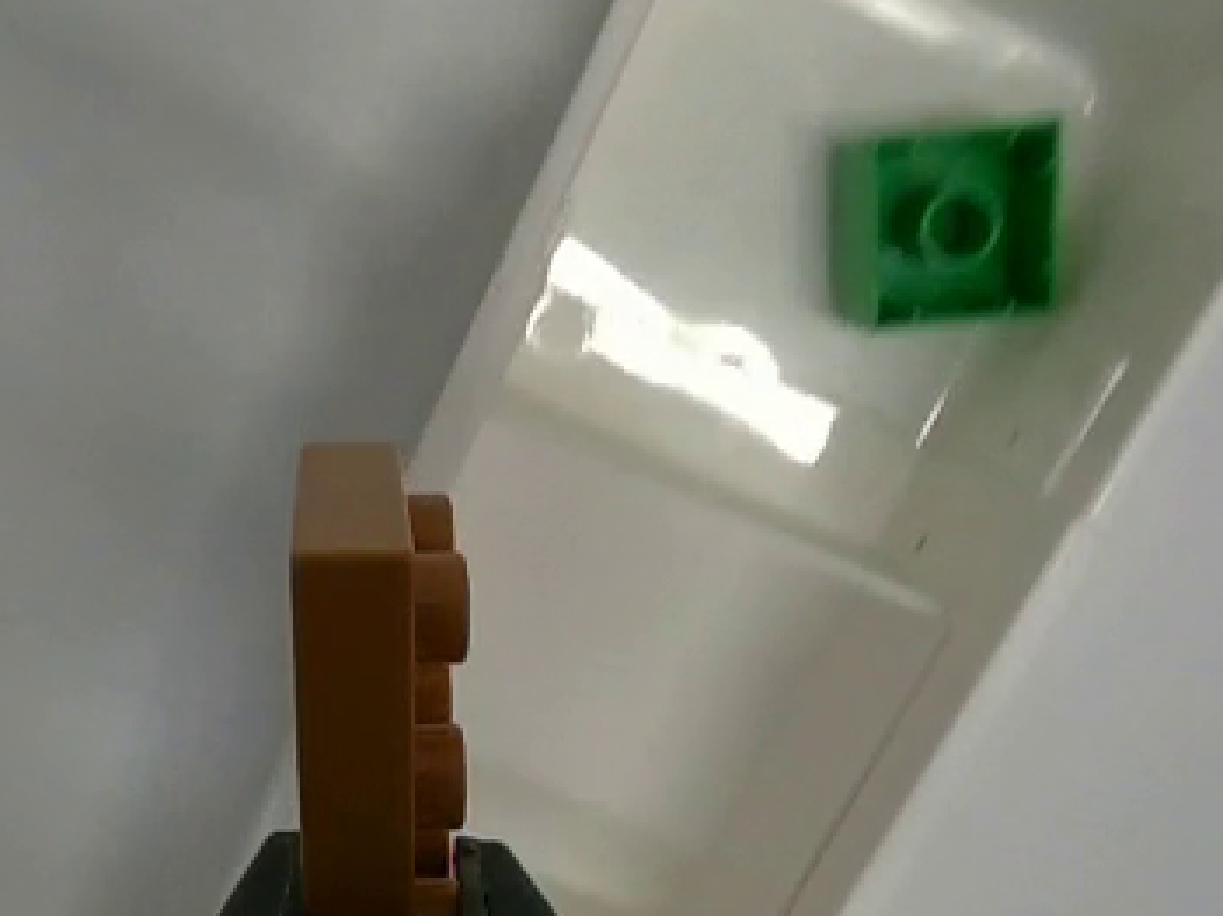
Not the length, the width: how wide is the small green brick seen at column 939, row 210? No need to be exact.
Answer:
About 4 cm across.
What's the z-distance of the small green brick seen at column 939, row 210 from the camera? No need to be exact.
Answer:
The depth is 23 cm.
